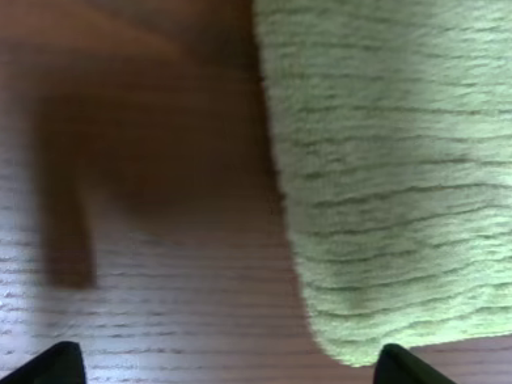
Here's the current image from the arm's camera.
**Question:** image from the wrist: is it up or down to get on the cloth located at <453, 83>
**Answer:** up

**Question:** side-to-side offset of the cloth located at <453, 83> from fingertips
Measure in mm. Number only. Positive means right.
**Answer:** 67

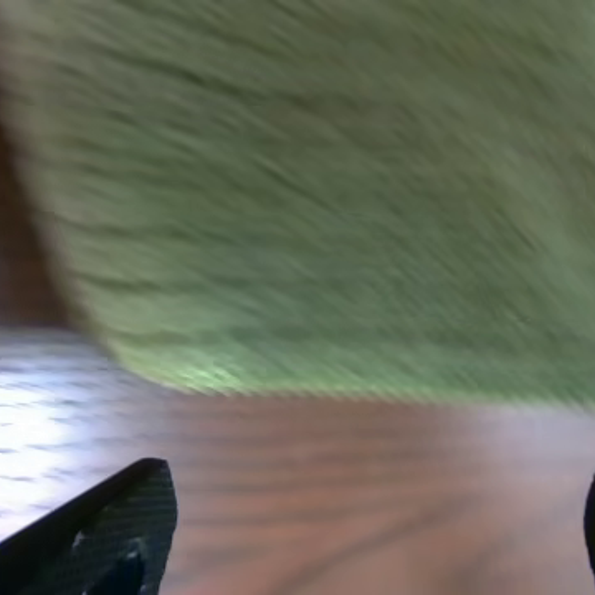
**Question:** image from the wrist: is it up or down to get on the cloth located at <257, 157>
**Answer:** up

**Question:** side-to-side offset of the cloth located at <257, 157> from fingertips
Measure in mm. Number only. Count right as positive.
**Answer:** -21

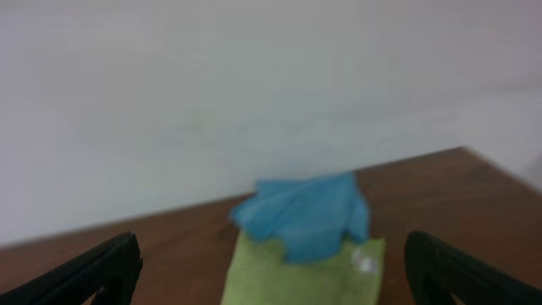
**Question:** side-to-side offset of the cloth located at <303, 213> from fingertips
Measure in mm. Number only. Use signs: + is right.
**Answer:** 51

